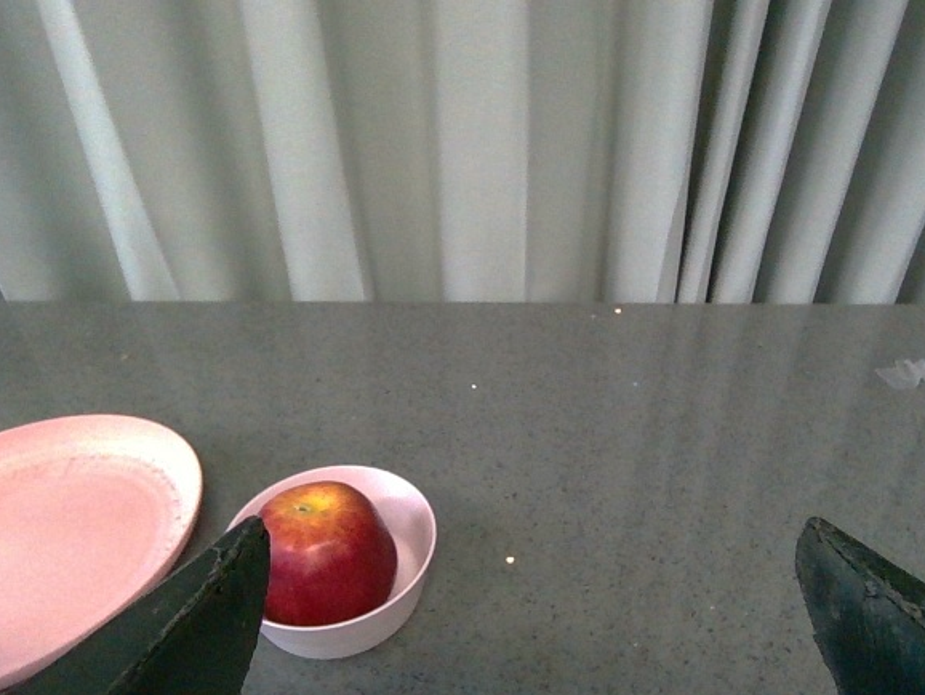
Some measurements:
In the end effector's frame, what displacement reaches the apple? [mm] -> 86 millimeters to the left, 165 millimeters down, 171 millimeters forward.
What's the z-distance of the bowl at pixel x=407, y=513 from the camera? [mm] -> 406 millimeters.
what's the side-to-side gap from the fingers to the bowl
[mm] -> 56 millimeters to the left.
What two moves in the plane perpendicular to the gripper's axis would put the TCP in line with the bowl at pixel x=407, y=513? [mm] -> 56 millimeters to the left, 200 millimeters down.
